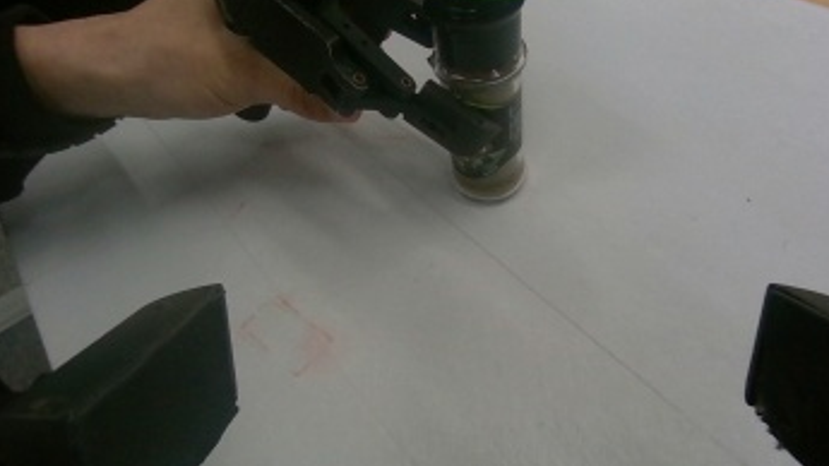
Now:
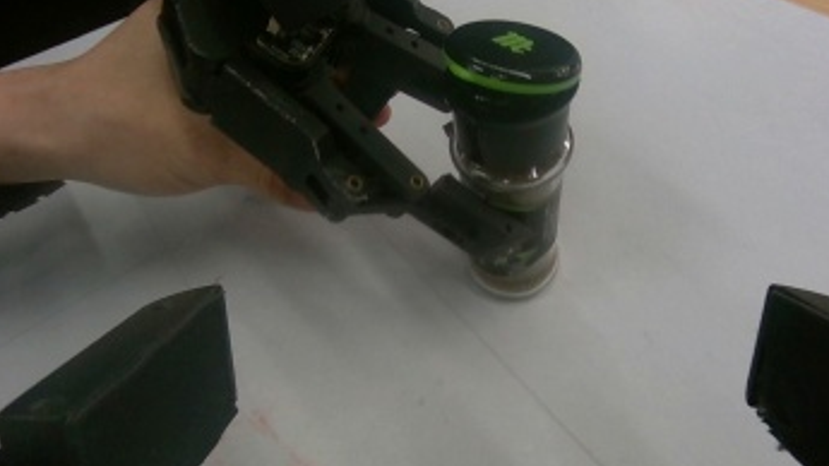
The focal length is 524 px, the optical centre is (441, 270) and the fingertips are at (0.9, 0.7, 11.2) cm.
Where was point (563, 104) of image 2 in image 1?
[515, 10]
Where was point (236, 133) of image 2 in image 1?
[267, 48]
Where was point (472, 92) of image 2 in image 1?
[446, 4]
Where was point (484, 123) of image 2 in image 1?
[455, 27]
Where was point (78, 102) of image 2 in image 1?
[140, 36]
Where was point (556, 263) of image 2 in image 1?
[524, 172]
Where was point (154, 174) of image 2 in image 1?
[199, 93]
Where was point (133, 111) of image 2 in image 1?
[183, 42]
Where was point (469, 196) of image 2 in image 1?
[447, 97]
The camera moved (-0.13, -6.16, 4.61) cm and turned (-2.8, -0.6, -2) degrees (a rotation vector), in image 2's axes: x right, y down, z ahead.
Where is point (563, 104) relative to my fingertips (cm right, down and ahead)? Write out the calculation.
Match in image 1: (515, 10)
Lens distortion: small
Without the rotation = (515, 10) rotated by (2.8, 0.6, 2) degrees = (532, -20)
Shift in y = -20 - 104 = -124 px
Pixels from centre = -20 - 270 = -290 px
Depth = (focal length * move down - pixels from centre * move ahead) / shift = (524 * (-6.16) - (-290) * 4.61) / (-124) = (-3227.84 - (-1336.9)) / (-124) = -1890.94 / (-124) = 15.2 cm
Right of the camera = (x - centre x) * depth / focal length = (563 - 441) * 15.2 / 524 = 3.5 cm
Down from the camera = (y - centre y) * depth / focal length = (104 - 270) * 15.2 / 524 = -4.8 cm
From the fingertips = (right, down, depth) - fingertips = (3.5, -4.8, 15.2) - (0.9, 0.7, 11.2) = (2.6, -5.5, 4.0) cm
Would closing now pinch that exact spot? no
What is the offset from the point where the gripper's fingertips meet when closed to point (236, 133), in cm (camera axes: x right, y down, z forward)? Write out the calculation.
Match in image 1: (267, 48)
Lens distortion: small
Without the rotation = (267, 48) rotated by (2.8, 0.6, 2) degrees = (278, 12)
Shift in y = 12 - 133 = -121 px
Pixels from centre = 12 - 270 = -258 px
Depth = (focal length * move down - pixels from centre * move ahead) / shift = (524 * (-6.16) - (-258) * 4.61) / (-121) = (-3227.84 - (-1189.38)) / (-121) = -2038.46 / (-121) = 16.8 cm
Right of the camera = (x - centre x) * depth / focal length = (236 - 441) * 16.8 / 524 = -6.6 cm
Down from the camera = (y - centre y) * depth / focal length = (133 - 270) * 16.8 / 524 = -4.4 cm
From the fingertips = (right, down, depth) - fingertips = (-6.6, -4.4, 16.8) - (0.9, 0.7, 11.2) = (-7.5, -5.1, 5.6) cm
Would closing now pinch that exact spot? no
